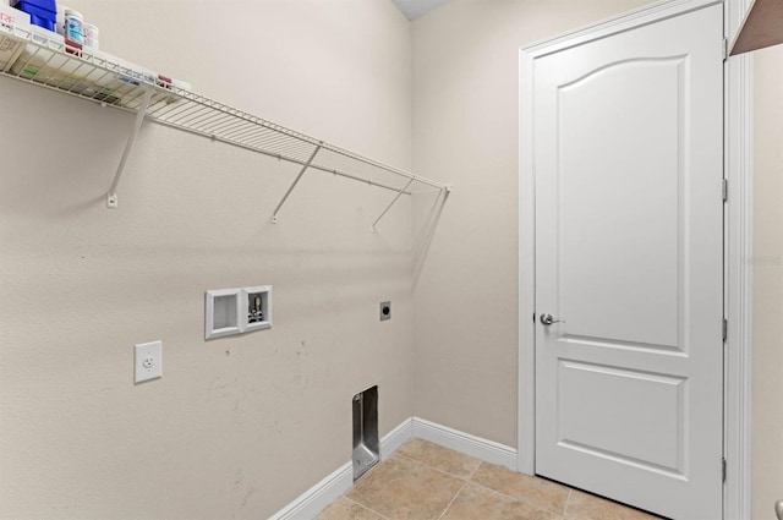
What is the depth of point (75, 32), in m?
0.794
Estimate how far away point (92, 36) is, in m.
0.857
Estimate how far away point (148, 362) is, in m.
1.139
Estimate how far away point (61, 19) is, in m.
0.817
